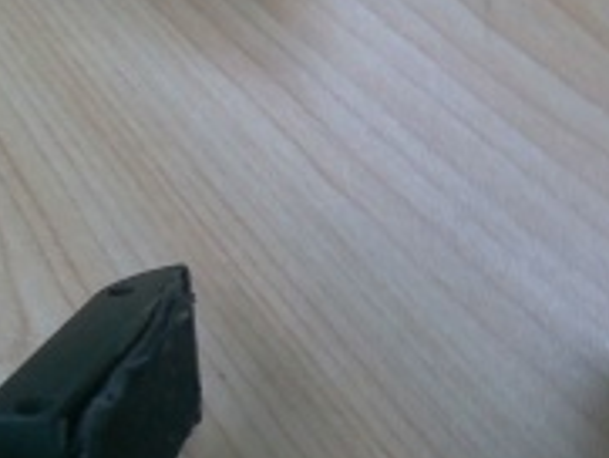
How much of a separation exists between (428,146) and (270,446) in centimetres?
5.7

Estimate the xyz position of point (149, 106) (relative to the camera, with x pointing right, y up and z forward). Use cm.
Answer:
(-2.7, 2.2, 13.5)

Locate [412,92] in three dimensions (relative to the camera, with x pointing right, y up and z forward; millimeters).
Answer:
(20, 25, 133)

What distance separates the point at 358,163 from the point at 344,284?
22mm

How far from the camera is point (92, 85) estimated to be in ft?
0.450

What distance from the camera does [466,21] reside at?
0.453 ft

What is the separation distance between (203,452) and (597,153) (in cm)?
8.3

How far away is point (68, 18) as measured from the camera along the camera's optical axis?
14.3cm

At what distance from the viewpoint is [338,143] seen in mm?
130

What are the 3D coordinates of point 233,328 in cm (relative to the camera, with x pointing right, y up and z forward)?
(-1.1, -1.6, 11.8)

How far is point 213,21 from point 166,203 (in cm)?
3.8

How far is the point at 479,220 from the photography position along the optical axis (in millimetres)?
122

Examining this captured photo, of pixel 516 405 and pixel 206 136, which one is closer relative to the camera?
pixel 516 405

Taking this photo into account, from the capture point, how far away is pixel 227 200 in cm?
12.7

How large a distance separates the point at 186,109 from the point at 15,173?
1.20 inches

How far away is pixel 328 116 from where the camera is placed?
0.132 metres

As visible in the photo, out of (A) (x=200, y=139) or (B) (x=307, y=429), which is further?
(A) (x=200, y=139)

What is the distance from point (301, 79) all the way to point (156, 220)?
3.6 cm

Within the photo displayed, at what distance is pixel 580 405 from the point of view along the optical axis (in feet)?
0.358

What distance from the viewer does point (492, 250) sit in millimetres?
120
